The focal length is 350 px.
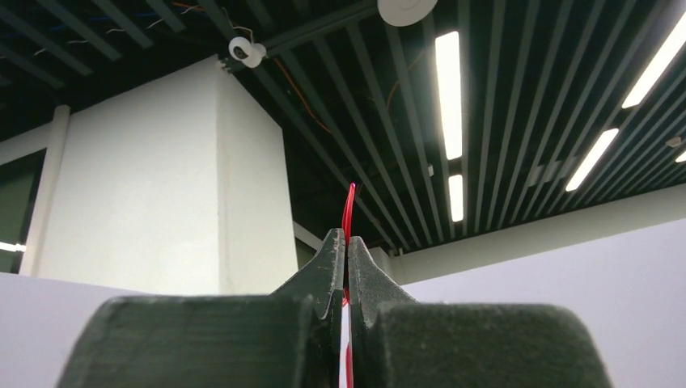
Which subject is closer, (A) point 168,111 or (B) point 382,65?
(A) point 168,111

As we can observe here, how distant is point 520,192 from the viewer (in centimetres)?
319.6

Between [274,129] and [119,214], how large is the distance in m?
0.827

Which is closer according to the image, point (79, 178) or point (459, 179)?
point (79, 178)

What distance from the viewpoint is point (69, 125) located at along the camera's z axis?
1621 millimetres

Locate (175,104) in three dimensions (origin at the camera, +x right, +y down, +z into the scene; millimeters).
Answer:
(-728, -389, 1452)

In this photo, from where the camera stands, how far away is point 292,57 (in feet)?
5.143

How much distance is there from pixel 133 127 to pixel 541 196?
3.268m

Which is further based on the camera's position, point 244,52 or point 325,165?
point 325,165

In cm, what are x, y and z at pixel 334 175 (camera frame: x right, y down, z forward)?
(-10.6, -15.7, 253.9)

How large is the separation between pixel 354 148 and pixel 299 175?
1.490 feet

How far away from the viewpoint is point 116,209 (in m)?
1.313

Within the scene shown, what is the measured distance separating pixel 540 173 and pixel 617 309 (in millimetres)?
2602

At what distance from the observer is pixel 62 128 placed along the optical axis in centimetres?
161.1

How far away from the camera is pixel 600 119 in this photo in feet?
7.856

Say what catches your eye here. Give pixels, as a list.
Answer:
- thin red cable [348,206]

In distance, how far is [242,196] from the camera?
135.2 cm

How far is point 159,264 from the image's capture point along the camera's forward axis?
1.154m
